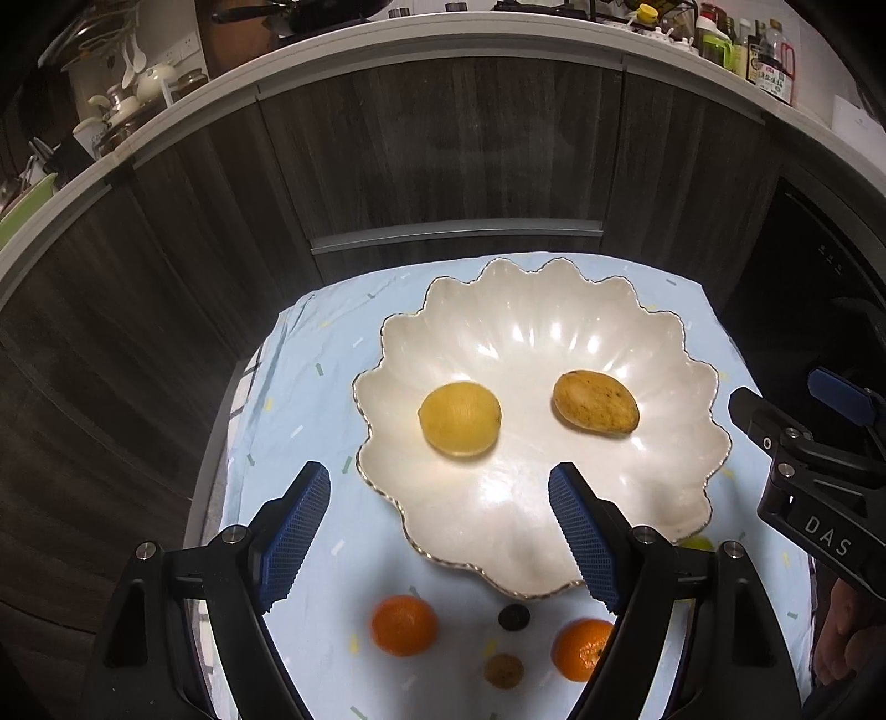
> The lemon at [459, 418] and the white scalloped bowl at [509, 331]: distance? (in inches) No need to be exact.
They're about 5in apart.
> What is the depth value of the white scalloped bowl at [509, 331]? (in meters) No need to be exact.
Roughly 0.31m from the viewpoint.
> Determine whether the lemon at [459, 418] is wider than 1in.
yes
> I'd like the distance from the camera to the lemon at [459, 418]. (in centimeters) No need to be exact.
That's 23cm.
